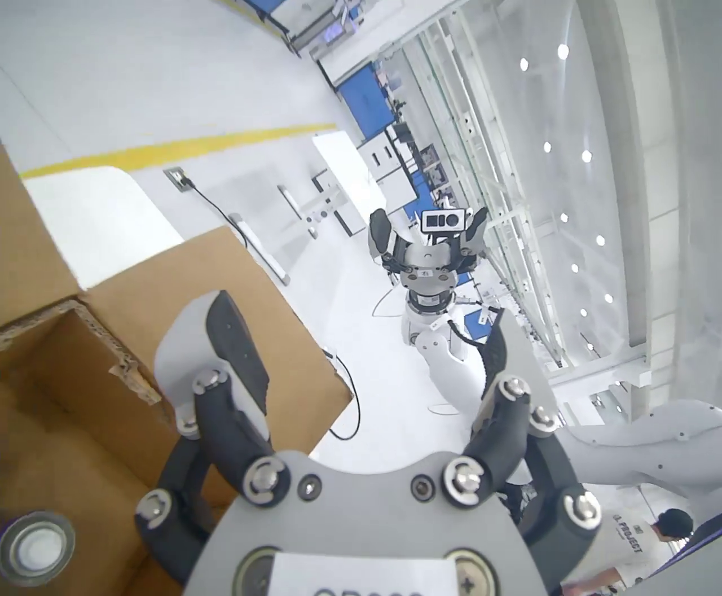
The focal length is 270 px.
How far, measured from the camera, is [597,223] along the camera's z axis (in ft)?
17.21

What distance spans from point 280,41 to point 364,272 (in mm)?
3812

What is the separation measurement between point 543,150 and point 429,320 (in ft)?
21.87

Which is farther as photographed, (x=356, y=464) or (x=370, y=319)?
(x=370, y=319)

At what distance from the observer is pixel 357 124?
539.1 centimetres

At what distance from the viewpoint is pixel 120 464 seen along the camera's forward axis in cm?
26.0

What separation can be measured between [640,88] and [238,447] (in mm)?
6059

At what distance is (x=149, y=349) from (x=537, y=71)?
22.516 feet

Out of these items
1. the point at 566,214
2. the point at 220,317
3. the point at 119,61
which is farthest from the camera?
the point at 566,214

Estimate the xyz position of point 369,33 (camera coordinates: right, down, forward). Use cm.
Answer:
(0.3, -453.7, 436.5)

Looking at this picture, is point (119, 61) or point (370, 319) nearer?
point (119, 61)

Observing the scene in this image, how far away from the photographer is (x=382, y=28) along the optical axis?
430.5cm

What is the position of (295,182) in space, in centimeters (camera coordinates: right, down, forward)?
(-64.1, -101.7, 234.6)

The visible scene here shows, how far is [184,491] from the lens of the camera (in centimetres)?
6.9

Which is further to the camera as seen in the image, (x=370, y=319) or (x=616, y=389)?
(x=616, y=389)

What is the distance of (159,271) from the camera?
19.9 cm

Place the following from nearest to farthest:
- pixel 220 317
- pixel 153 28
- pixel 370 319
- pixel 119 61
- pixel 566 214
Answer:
pixel 220 317, pixel 119 61, pixel 153 28, pixel 370 319, pixel 566 214

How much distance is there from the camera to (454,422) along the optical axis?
3.57 metres

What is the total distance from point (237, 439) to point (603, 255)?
7.36 meters

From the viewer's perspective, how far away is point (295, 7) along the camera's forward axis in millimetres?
3267

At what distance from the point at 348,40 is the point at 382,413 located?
591.1cm

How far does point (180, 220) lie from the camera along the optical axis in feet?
3.73

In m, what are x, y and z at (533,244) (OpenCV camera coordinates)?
(3.578, -1.153, 5.753)
